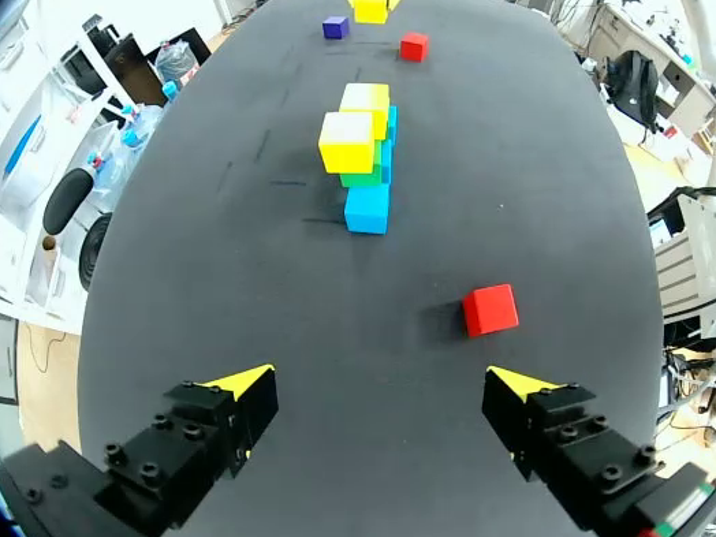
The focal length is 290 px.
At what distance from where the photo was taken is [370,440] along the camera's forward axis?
186mm

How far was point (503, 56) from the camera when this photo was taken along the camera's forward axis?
0.31 metres

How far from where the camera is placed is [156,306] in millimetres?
232

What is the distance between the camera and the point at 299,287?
226 millimetres

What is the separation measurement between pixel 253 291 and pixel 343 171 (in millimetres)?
123

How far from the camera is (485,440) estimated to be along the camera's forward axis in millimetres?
176

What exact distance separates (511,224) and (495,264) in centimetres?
4.3

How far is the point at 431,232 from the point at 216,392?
0.655 ft

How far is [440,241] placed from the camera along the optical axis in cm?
22.7

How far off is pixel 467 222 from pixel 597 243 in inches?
5.74

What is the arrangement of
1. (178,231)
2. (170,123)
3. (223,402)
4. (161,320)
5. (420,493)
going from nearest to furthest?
1. (223,402)
2. (420,493)
3. (161,320)
4. (178,231)
5. (170,123)

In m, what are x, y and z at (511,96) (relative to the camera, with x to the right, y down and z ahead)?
(0.190, -0.219, 0.278)

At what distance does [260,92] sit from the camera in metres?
0.31

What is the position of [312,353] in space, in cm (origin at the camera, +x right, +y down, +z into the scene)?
(-3.5, 6.4, 21.0)

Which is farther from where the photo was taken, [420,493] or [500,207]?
[500,207]

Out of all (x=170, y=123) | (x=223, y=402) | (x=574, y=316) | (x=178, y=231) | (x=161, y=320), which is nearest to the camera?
(x=223, y=402)

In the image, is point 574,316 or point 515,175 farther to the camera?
point 515,175

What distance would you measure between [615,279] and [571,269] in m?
0.06

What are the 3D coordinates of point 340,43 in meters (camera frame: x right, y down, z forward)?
(-0.033, -0.337, 0.334)

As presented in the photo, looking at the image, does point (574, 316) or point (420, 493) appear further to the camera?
point (574, 316)

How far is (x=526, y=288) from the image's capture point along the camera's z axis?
0.21m

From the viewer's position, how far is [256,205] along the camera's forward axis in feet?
0.83

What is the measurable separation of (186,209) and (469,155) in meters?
0.29
